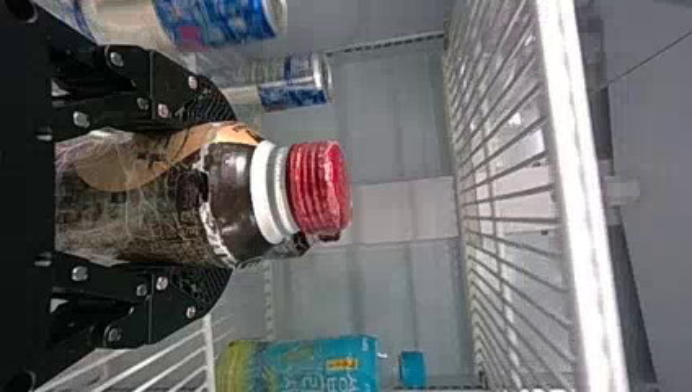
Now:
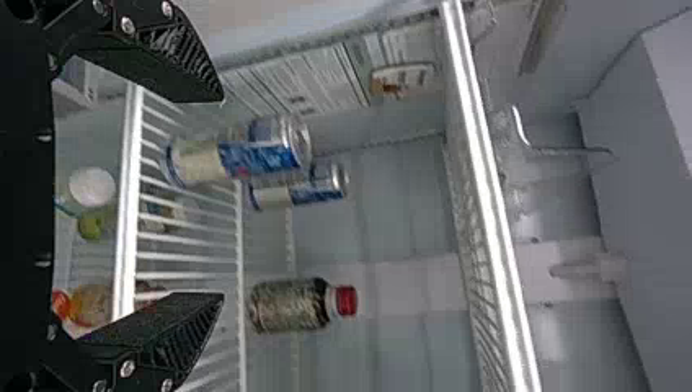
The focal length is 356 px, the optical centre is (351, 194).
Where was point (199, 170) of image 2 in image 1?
[130, 33]
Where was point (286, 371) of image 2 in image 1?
[257, 301]
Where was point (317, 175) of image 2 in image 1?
[294, 70]
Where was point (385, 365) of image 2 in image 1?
[366, 294]
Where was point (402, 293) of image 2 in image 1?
[387, 219]
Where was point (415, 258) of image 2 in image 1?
[403, 181]
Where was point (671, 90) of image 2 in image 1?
out of view
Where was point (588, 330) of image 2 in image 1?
hidden
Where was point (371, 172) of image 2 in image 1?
[355, 82]
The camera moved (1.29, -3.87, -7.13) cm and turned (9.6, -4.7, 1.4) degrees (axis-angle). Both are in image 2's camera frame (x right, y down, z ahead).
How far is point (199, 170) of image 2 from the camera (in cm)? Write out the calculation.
Match in image 1: (130, 33)
Lens distortion: small
With the camera's turn undone = (130, 33) rotated by (-9.6, 4.7, -1.4) degrees = (177, 110)
Shift in y = 110 − 170 = -60 px
Pixels from centre = 110 − 194 = -84 px
Depth = (focal length × move down − pixels from centre × move ahead) / shift = (356 × (-3.87) − (-84) × (-7.13)) / (-60) = (-1377.72 − 598.92) / (-60) = -1976.64 / (-60) = 32.9 cm
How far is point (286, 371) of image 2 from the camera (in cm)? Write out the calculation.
Match in image 1: (257, 301)
Lens distortion: small
With the camera's turn undone = (257, 301) rotated by (-9.6, 4.7, -1.4) degrees = (286, 370)
Shift in y = 370 − 371 = -1 px, too small to triangulate
Depth by eye ≈ 53.4 cm
